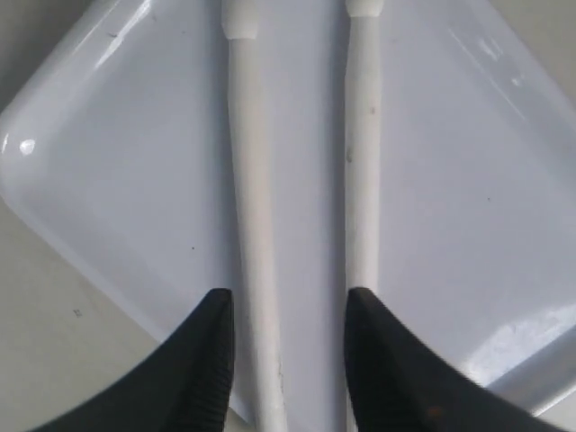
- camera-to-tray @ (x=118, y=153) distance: 0.19m
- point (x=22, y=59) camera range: 0.19m
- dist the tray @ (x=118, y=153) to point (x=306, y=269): 0.10m
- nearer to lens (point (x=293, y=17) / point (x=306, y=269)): point (x=293, y=17)
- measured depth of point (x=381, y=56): 0.18m
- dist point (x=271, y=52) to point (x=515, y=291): 0.15m
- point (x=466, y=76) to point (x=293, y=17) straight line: 0.07m
